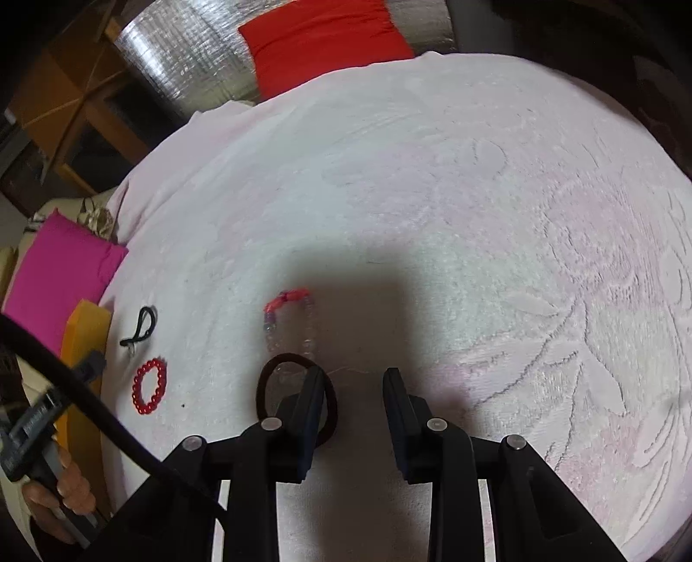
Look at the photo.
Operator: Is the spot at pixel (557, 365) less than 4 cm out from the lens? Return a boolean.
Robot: false
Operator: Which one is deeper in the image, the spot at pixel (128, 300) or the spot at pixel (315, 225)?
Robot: the spot at pixel (128, 300)
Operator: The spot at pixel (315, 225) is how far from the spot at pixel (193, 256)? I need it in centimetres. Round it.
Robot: 16 cm
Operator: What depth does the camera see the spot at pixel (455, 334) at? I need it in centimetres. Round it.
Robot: 13 cm
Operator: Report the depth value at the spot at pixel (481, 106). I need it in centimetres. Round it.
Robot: 20 cm
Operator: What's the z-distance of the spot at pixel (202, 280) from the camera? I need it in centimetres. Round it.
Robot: 23 cm
